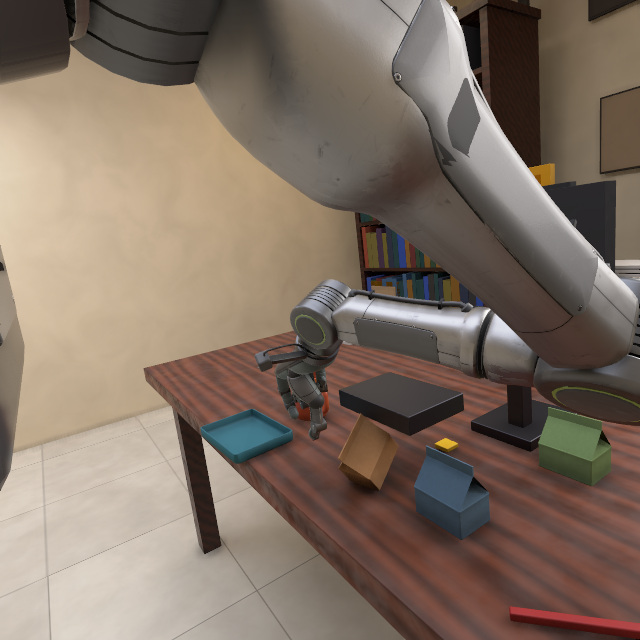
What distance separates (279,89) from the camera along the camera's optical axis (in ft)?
0.603

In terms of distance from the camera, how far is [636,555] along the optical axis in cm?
49.1

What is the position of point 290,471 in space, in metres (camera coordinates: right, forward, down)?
(-0.051, 0.756, 0.264)

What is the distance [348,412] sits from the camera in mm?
974

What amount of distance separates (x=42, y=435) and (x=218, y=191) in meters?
2.126

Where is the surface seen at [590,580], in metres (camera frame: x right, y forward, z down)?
(0.290, 0.466, 0.280)

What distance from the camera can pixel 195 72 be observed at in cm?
22.6

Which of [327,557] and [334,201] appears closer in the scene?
[334,201]

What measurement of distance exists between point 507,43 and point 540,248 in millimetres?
2893

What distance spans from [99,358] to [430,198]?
3254 millimetres

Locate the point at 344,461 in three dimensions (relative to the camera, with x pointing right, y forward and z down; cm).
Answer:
(3.6, 64.5, 21.0)

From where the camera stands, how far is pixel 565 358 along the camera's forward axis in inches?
12.90

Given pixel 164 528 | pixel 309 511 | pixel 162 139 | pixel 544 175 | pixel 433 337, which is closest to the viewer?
pixel 433 337

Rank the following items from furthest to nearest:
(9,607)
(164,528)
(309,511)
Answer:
(164,528), (9,607), (309,511)

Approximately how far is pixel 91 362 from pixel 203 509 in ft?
6.017

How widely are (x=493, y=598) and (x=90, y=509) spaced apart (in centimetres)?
214.3

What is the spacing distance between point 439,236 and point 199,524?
67.02 inches

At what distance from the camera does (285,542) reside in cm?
168.2

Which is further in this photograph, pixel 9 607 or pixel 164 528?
pixel 164 528

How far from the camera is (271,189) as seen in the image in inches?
143.04

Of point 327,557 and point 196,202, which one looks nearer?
point 327,557

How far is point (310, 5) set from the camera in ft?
0.559

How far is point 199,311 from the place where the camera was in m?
3.398
